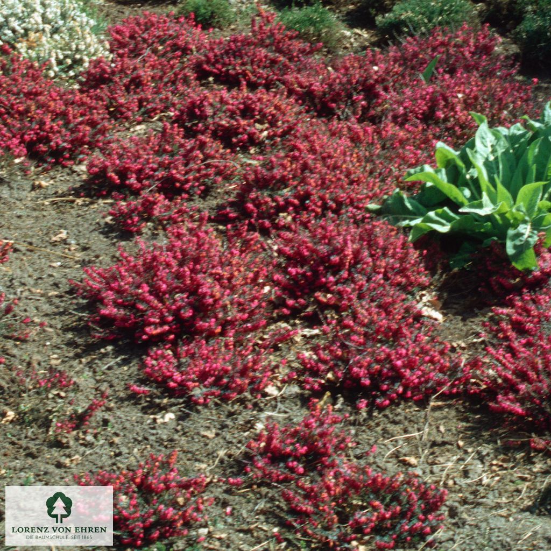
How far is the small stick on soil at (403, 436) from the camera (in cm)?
414.8
